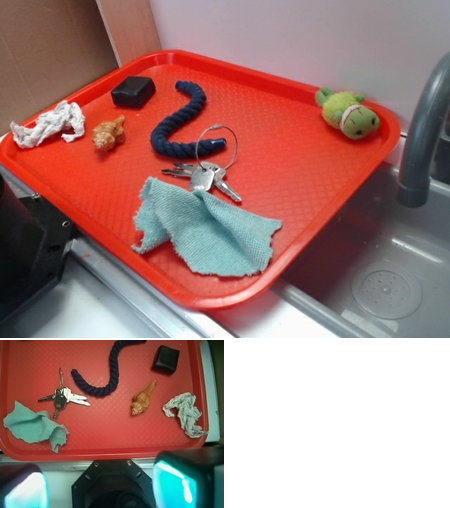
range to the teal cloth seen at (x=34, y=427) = 258 mm.
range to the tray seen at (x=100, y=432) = 281 mm.
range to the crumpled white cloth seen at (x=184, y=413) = 286 mm.
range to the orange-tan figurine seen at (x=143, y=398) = 275 mm.
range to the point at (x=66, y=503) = 274 mm.
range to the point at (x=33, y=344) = 277 mm.
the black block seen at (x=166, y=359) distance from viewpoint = 277 mm.
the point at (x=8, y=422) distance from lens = 256 mm.
